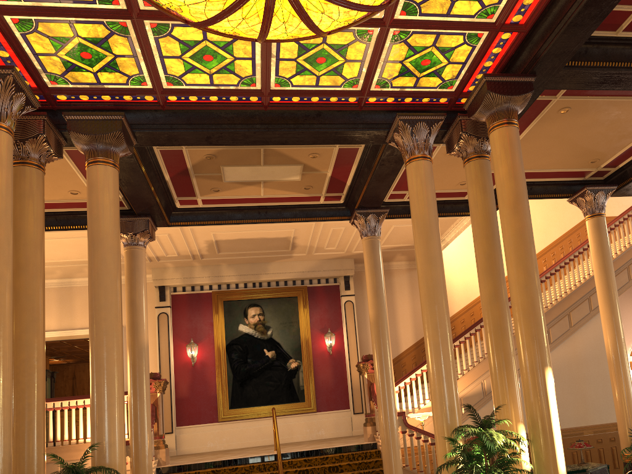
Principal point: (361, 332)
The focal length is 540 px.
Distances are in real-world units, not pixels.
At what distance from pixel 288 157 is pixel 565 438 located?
27.0ft

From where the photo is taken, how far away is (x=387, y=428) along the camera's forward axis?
9.60 metres

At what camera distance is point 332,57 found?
6.11m

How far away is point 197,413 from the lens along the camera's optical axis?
45.2 ft

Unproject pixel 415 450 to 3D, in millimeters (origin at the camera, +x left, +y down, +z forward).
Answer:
(-1200, 2427, 11016)

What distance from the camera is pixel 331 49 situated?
598cm

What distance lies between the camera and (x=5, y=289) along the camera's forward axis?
520cm

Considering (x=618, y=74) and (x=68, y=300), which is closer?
(x=618, y=74)

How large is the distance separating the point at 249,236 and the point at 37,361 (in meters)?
6.78

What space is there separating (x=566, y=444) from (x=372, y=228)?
20.7 ft

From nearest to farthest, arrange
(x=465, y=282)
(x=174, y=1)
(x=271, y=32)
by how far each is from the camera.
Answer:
(x=174, y=1), (x=271, y=32), (x=465, y=282)

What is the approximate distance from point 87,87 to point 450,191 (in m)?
6.45

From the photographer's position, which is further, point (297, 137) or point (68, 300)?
point (68, 300)

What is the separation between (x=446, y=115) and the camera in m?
6.99

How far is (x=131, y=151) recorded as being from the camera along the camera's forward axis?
22.1 feet

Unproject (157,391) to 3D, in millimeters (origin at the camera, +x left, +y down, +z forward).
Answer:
(3809, 1125, 10233)

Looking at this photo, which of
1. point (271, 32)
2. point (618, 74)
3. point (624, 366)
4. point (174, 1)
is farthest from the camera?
point (624, 366)

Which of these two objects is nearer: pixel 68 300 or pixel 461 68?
pixel 461 68

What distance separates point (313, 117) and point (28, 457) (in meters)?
5.23

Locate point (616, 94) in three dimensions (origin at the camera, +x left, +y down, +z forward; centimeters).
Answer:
(-359, -336, 755)

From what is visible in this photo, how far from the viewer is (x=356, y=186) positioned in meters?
9.60

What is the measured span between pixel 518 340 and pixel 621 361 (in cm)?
469

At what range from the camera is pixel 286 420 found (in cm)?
1413
